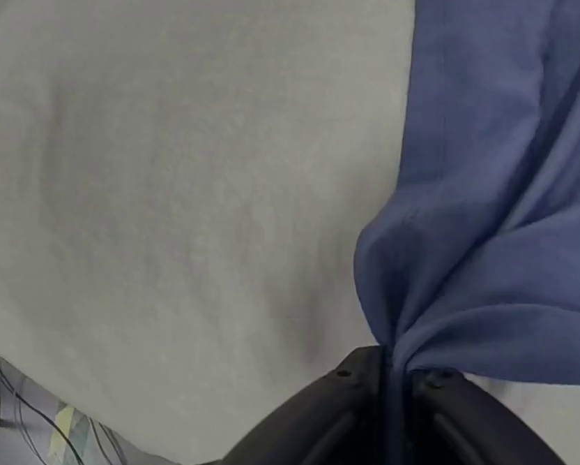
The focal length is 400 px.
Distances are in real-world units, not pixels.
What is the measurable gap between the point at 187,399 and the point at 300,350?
0.179 feet

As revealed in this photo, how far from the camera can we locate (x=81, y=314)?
0.187m

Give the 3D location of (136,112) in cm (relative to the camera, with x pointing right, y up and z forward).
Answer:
(-9.7, 6.9, 22.7)

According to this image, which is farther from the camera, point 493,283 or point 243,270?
point 243,270

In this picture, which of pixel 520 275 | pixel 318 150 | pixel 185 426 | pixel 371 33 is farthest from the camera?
pixel 371 33

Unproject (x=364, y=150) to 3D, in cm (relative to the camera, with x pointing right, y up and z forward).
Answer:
(3.5, 3.9, 18.2)

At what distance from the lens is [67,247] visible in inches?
7.96

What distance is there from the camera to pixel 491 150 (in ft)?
0.520

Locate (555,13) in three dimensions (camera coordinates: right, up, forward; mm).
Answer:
(163, 140, 184)

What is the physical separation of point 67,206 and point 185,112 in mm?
88

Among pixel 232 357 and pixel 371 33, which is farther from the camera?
pixel 371 33

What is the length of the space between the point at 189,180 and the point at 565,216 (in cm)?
17.9

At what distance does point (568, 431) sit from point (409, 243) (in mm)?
105

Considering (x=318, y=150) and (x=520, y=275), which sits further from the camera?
(x=318, y=150)

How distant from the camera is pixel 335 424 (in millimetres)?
77

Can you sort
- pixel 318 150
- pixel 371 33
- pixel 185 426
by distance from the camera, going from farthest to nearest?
pixel 371 33 > pixel 318 150 > pixel 185 426

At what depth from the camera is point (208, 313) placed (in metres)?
0.170

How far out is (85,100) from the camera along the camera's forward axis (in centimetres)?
24.7

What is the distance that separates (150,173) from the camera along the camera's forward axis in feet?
0.674

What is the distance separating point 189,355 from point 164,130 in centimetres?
12.1

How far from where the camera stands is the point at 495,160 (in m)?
0.157

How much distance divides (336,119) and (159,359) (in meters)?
0.141

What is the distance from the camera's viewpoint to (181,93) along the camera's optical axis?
0.224 metres
